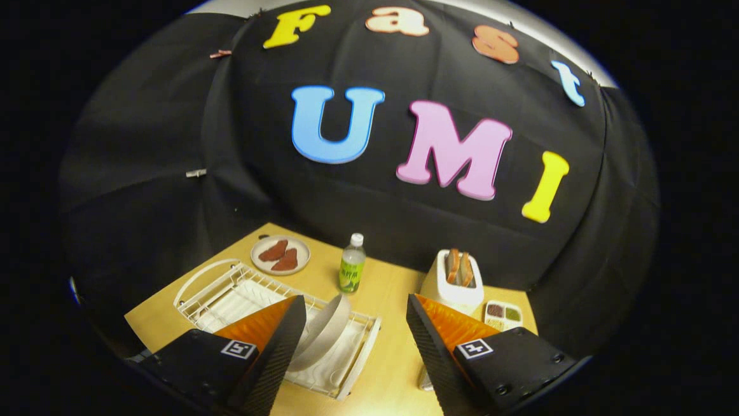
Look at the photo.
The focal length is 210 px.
Depth of the green-labelled bottle seen at x=351, y=264 from the viewer in cm? -> 47.2 centimetres.
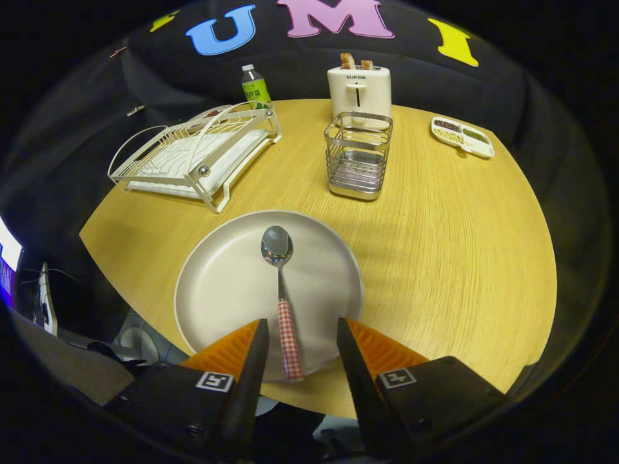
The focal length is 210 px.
Depth of the bench seen at x=452, y=258 from the viewer in cm? -> 19.2 centimetres.
